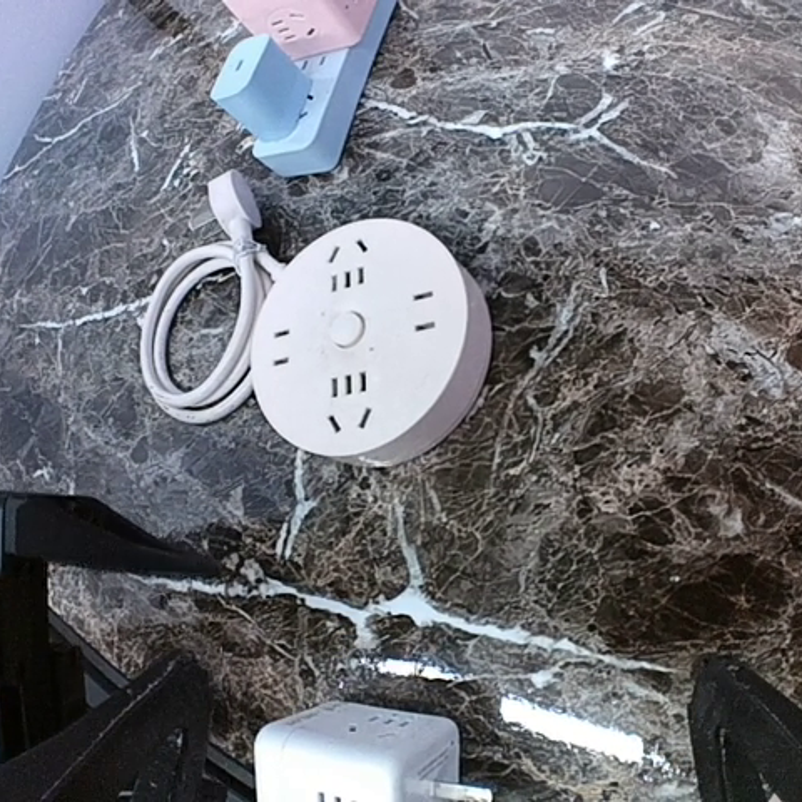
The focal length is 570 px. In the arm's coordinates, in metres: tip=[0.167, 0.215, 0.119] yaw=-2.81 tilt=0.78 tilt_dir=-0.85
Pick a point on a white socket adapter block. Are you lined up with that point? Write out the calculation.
White socket adapter block: at (371, 346)
Spot straight below the gripper: (562, 621)
Gap right in the picture ≈ -0.063 m
Gap up in the picture ≈ 0.103 m
Picture right, in the arm's axes = (cos(yaw), sin(yaw)) = (cos(-2.81), sin(-2.81)) = (-0.946, -0.326)
Picture up, in the arm's axes = (-sin(yaw), cos(yaw)) = (0.326, -0.946)
Move = gap right * picture right + gap up * picture up = -0.063 * (-0.946, -0.326) + 0.103 * (0.326, -0.946) = (0.093, -0.077) m
Target = tip + move = (0.167, 0.215) + (0.093, -0.077) = (0.260, 0.138) m
Length of the move = sqrt(0.093^2 + (-0.077)^2) = 0.121 m
Lined up (within 0.02 m)? 0.121 >= 0.02, so no
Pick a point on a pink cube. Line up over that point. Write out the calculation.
Pink cube: at (308, 29)
Spot straight below the gripper: (562, 621)
Gap right in the picture ≈ -0.104 m
Gap up in the picture ≈ 0.288 m
Picture right, in the arm's axes = (cos(yaw), sin(yaw)) = (cos(-2.81), sin(-2.81)) = (-0.946, -0.326)
Picture up, in the arm's axes = (-sin(yaw), cos(yaw)) = (0.326, -0.946)
Move = gap right * picture right + gap up * picture up = -0.104 * (-0.946, -0.326) + 0.288 * (0.326, -0.946) = (0.192, -0.239) m
Target = tip + move = (0.167, 0.215) + (0.192, -0.239) = (0.359, -0.024) m
Length of the move = sqrt(0.192^2 + (-0.239)^2) = 0.307 m
Lined up already (within 0.02 m)? 0.307 >= 0.02, so no
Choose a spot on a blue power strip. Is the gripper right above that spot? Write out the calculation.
Blue power strip: at (259, 84)
Spot straight below the gripper: (562, 621)
Gap right in the picture ≈ -0.117 m
Gap up in the picture ≈ 0.238 m
Picture right, in the arm's axes = (cos(yaw), sin(yaw)) = (cos(-2.81), sin(-2.81)) = (-0.946, -0.326)
Picture up, in the arm's axes = (-sin(yaw), cos(yaw)) = (0.326, -0.946)
Move = gap right * picture right + gap up * picture up = -0.117 * (-0.946, -0.326) + 0.238 * (0.326, -0.946) = (0.188, -0.187) m
Target = tip + move = (0.167, 0.215) + (0.188, -0.187) = (0.355, 0.028) m
Length of the move = sqrt(0.188^2 + (-0.187)^2) = 0.265 m
Lined up (within 0.02 m)? 0.265 >= 0.02, so no
